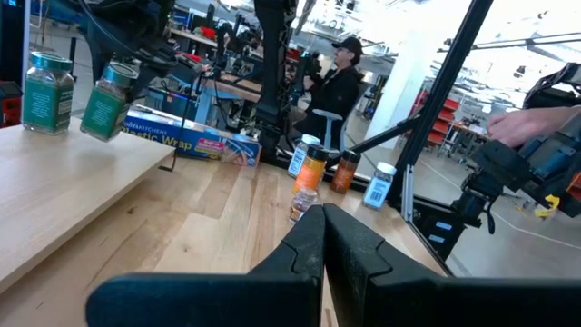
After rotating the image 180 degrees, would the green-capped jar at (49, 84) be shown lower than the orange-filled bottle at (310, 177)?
Yes.
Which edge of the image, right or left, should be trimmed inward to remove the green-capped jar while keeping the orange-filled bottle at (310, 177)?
Left.
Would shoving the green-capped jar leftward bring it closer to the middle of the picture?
No.
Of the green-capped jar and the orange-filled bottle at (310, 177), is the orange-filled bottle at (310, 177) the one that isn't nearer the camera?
Yes.
